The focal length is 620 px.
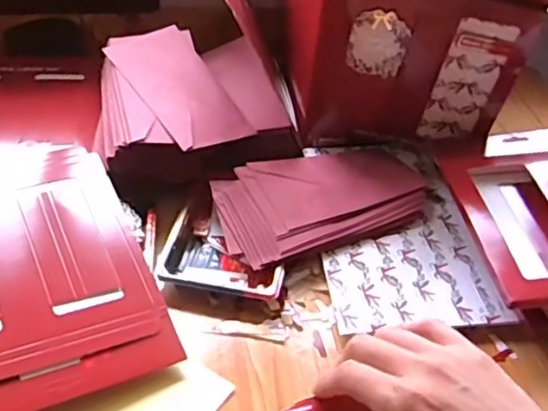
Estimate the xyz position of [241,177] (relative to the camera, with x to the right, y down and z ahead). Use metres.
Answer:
(-0.032, -0.027, 0.616)

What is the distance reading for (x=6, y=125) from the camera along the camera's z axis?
0.703 metres

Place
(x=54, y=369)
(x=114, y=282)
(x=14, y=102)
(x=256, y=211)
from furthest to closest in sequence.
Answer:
(x=14, y=102) > (x=256, y=211) > (x=114, y=282) > (x=54, y=369)

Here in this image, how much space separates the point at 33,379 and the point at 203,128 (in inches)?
11.32

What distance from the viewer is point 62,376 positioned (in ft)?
1.530

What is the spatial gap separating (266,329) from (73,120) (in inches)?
13.77

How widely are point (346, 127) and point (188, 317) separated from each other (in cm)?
30.1

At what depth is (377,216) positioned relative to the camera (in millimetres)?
625

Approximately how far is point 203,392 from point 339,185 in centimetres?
25.6

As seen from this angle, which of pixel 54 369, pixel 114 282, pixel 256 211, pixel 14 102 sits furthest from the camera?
pixel 14 102

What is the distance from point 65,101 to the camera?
2.422 feet

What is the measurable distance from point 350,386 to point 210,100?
0.400 m

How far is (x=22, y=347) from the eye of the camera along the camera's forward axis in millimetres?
474

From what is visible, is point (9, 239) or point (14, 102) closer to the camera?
point (9, 239)

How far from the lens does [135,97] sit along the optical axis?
643 mm

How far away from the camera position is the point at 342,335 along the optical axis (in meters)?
0.534

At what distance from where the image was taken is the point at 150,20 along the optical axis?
84.8 centimetres

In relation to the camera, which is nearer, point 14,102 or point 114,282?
point 114,282

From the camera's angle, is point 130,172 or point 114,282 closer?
point 114,282

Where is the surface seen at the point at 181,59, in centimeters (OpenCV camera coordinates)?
(-10.2, -16.0, 69.3)

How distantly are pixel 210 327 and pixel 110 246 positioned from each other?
0.116 m

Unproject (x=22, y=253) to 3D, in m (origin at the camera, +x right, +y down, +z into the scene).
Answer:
(-0.217, 0.042, 0.534)

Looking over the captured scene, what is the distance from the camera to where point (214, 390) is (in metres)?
0.497
